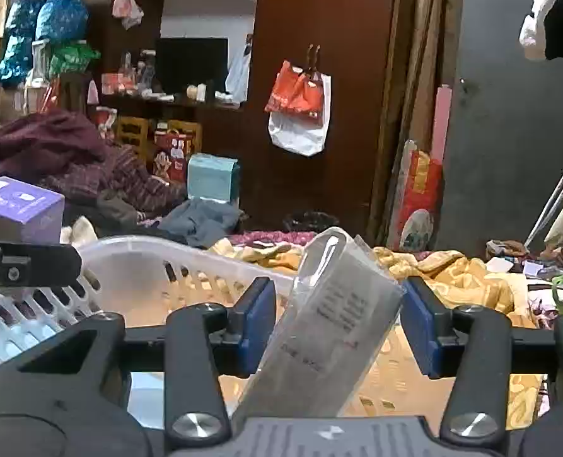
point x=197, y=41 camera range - 2.92 metres.
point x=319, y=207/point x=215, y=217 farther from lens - Point x=319, y=207.
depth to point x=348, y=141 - 2.41 metres.
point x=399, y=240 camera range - 2.57 metres.
